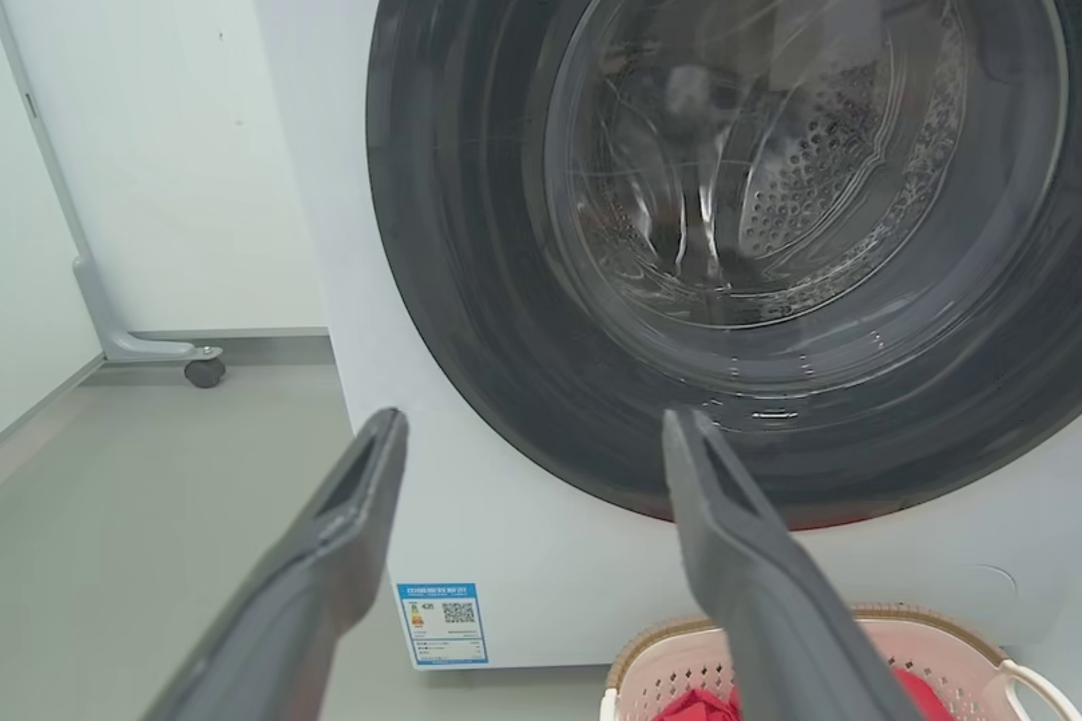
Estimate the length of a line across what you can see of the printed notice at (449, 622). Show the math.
Real size ≈ 7.0 cm
Edges: (408, 630), (481, 617)
Apparent size = sqrt((481 - 408)^2 + (630 - 617)^2) = 74 px
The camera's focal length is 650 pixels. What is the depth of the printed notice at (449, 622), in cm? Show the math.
Depth = focal length * real size / apparent size = 650 * 7.0 / 74 = 61.5 cm
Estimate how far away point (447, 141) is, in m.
0.35
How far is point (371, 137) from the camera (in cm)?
34.8
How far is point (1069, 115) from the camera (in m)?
0.35
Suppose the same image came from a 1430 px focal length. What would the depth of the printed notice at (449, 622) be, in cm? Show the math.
Depth = focal length * real size / apparent size = 1430 * 7.0 / 74 = 135.3 cm
